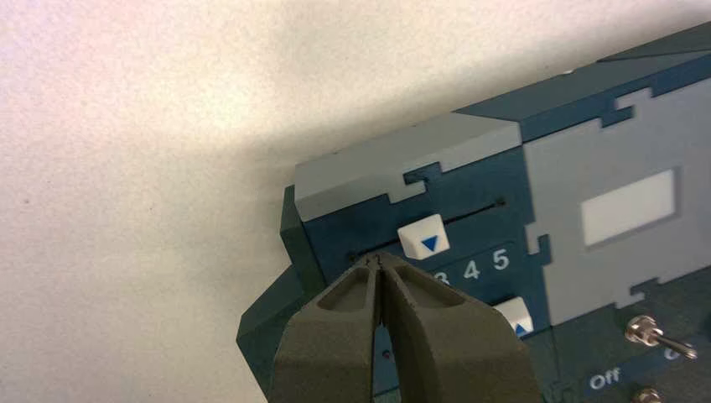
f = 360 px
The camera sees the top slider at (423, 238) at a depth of 149 millimetres.
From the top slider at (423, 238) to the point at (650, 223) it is 122 millimetres.
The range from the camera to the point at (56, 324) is 237 millimetres.
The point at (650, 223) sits 178 millimetres from the camera.
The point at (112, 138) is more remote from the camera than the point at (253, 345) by 46 millimetres.
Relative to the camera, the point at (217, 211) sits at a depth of 231 millimetres.
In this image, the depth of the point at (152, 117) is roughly 210 millimetres.
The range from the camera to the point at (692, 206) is 178 millimetres.
